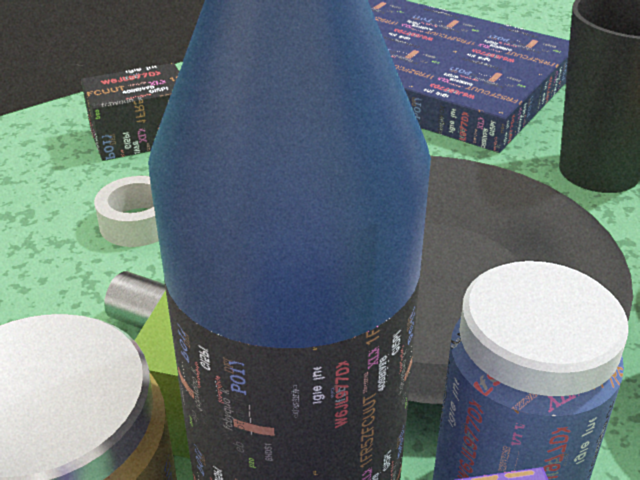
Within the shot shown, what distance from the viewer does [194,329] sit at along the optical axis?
0.755 ft

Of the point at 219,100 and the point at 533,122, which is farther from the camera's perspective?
the point at 533,122

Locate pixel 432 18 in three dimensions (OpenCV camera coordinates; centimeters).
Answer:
(9.3, -18.2, 69.3)

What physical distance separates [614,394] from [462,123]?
1.071 feet

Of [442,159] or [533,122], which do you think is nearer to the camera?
[442,159]

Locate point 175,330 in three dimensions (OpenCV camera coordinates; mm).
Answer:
(-42, 26, 244)

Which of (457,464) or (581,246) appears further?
(581,246)

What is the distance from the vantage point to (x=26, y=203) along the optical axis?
1.746ft

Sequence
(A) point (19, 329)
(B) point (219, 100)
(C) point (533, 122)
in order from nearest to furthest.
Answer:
1. (B) point (219, 100)
2. (A) point (19, 329)
3. (C) point (533, 122)

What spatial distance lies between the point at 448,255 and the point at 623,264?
95 millimetres

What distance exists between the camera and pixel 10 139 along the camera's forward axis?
594 millimetres

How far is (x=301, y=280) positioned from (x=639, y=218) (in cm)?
37.4

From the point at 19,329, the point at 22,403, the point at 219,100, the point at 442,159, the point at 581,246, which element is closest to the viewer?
the point at 219,100

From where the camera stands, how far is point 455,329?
308mm

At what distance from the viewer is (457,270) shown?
47.4 centimetres

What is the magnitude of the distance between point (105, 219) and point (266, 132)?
12.56 inches

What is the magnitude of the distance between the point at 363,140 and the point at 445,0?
64.2cm

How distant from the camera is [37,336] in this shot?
0.296m

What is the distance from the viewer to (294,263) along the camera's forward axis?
203 millimetres

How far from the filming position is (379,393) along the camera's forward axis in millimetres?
245

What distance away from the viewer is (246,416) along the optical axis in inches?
9.44

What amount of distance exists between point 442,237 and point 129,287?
0.606 ft

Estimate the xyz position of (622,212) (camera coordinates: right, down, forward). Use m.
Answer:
(0.189, -0.017, 0.525)
